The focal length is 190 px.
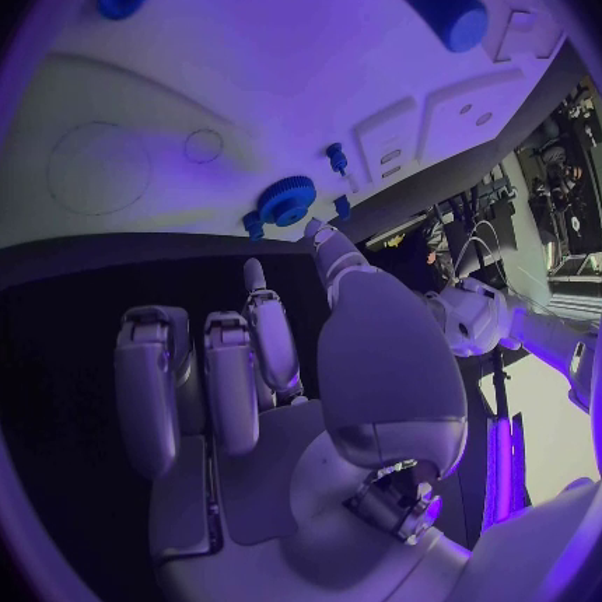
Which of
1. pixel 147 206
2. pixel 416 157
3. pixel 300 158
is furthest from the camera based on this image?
pixel 416 157

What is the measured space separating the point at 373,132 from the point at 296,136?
0.060 metres

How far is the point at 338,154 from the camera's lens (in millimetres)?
129

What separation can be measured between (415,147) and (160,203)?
236 mm

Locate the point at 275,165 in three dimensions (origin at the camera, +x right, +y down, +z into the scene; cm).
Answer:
(-2.0, -8.2, 12.9)

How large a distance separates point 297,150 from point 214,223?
0.099 meters

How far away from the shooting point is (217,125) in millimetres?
77

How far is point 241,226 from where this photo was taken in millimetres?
200

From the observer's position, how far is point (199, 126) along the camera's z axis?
0.236ft

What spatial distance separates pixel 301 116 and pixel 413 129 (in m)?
0.105

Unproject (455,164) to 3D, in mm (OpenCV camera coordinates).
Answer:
(271, -191, 228)

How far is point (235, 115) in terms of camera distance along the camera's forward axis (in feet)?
0.247

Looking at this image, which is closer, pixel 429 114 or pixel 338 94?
pixel 338 94

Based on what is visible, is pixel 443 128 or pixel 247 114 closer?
pixel 247 114

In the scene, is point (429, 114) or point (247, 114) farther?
point (429, 114)

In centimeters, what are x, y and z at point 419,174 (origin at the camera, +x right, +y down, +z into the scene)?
(18.7, -16.1, 23.8)

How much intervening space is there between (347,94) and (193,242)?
197mm

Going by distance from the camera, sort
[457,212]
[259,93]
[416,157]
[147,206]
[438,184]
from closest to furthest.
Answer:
[259,93] → [147,206] → [416,157] → [438,184] → [457,212]

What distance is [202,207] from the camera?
137 millimetres

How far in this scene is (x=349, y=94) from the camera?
3.29 inches

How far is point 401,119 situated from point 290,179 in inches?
3.92

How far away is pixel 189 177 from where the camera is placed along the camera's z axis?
0.100 m

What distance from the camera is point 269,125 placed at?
0.296 ft
